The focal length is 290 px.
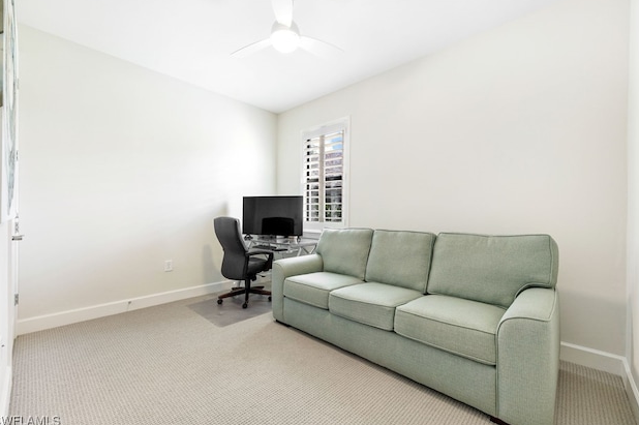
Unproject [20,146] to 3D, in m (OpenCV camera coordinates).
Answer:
(-2.60, -0.58, 2.52)

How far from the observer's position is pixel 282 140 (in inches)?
184

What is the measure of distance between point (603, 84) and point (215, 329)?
3.64 m

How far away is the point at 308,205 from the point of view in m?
4.31

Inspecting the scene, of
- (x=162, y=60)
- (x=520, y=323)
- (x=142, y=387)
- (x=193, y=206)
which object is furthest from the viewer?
(x=193, y=206)

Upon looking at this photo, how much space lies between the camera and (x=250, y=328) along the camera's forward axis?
2.74 m

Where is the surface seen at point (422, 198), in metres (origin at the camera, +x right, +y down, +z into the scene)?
(1.06, -0.15, 2.99)

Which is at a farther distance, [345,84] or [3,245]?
[345,84]

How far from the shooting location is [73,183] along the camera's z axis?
282cm

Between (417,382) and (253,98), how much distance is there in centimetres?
387

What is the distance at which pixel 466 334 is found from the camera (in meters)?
1.60

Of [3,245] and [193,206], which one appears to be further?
[193,206]

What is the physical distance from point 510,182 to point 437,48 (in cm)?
149

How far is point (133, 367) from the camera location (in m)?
2.04

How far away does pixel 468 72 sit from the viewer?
2.67m

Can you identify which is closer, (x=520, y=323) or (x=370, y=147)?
(x=520, y=323)

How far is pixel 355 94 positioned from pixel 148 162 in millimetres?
2593

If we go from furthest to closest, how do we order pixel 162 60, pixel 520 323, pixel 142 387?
pixel 162 60, pixel 142 387, pixel 520 323

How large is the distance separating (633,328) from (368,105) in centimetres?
293

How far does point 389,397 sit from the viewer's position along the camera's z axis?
1.72 meters

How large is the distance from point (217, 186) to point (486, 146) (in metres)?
3.22

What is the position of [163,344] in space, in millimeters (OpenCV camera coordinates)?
(-1287, 1095, 2400)

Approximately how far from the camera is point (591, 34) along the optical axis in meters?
2.08
